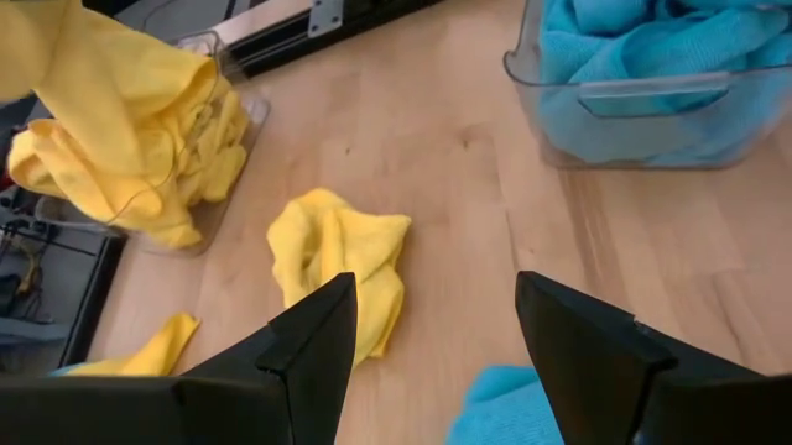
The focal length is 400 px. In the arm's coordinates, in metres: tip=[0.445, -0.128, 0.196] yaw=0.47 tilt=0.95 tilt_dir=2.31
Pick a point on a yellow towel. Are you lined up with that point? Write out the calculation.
Yellow towel: pixel (152, 362)
Spot straight below the gripper: (513, 391)
Error right in the image: about -0.332 m
Error up in the image: about 0.046 m
Image right, in the arm's axes = (cos(yaw), sin(yaw)) = (cos(0.47), sin(0.47)) = (0.892, 0.453)
Image up, in the arm's axes = (-sin(yaw), cos(yaw)) = (-0.453, 0.892)
Move = error right * image right + error up * image up = -0.332 * (0.892, 0.453) + 0.046 * (-0.453, 0.892) = (-0.317, -0.109) m
New position = tip + move = (0.445, -0.128) + (-0.317, -0.109) = (0.128, -0.237) m
Distance to move = sqrt((-0.317)^2 + (-0.109)^2) = 0.335 m
Lined up (within 0.02 m)? 0.335 >= 0.02, so no
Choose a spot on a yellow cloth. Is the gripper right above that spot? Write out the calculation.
Yellow cloth: pixel (136, 153)
Spot straight below the gripper: (513, 391)
Error right in the image: about -0.318 m
Error up in the image: about 0.223 m
Image right, in the arm's axes = (cos(yaw), sin(yaw)) = (cos(0.47), sin(0.47)) = (0.892, 0.453)
Image up, in the arm's axes = (-sin(yaw), cos(yaw)) = (-0.453, 0.892)
Move = error right * image right + error up * image up = -0.318 * (0.892, 0.453) + 0.223 * (-0.453, 0.892) = (-0.385, 0.055) m
New position = tip + move = (0.445, -0.128) + (-0.385, 0.055) = (0.060, -0.073) m
Distance to move = sqrt((-0.385)^2 + 0.055^2) = 0.389 m
Lined up (within 0.02 m)? 0.389 >= 0.02, so no
